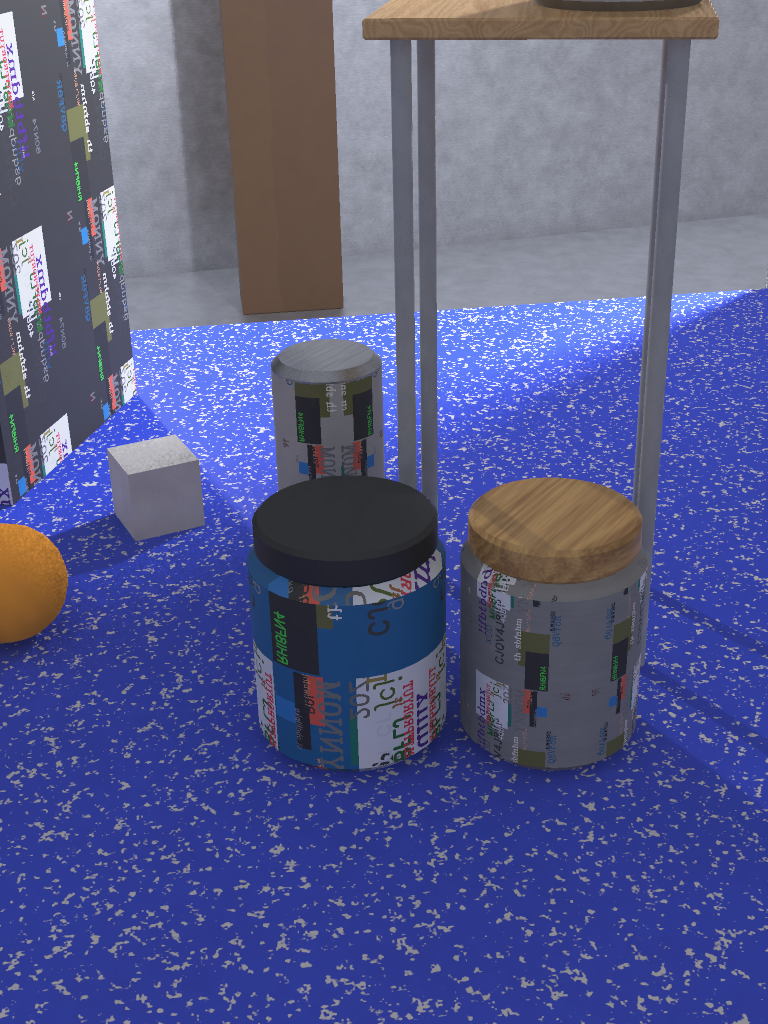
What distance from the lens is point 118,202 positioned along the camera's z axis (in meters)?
3.701

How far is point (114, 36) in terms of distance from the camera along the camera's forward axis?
3.519 m

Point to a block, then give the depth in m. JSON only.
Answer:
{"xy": [156, 487], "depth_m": 0.760}

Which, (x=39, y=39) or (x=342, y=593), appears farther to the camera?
(x=39, y=39)

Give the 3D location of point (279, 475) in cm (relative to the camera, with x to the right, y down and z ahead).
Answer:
(-5.1, -1.8, 66.3)

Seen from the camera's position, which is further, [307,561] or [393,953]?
[307,561]

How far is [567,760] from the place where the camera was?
562mm

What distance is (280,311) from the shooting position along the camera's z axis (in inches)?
137.26

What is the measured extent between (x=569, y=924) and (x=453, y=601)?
0.771ft

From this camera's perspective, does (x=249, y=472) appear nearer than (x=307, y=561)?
No

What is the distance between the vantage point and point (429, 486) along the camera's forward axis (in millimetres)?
700

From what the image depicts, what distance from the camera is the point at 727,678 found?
63.1 cm

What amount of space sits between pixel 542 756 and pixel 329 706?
0.091 metres

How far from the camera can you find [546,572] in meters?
0.527

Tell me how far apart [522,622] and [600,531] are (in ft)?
0.156

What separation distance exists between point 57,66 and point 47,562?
33.6 cm

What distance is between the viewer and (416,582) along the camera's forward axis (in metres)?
0.542

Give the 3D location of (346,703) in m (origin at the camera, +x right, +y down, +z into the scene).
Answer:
(-0.015, 0.078, 0.551)
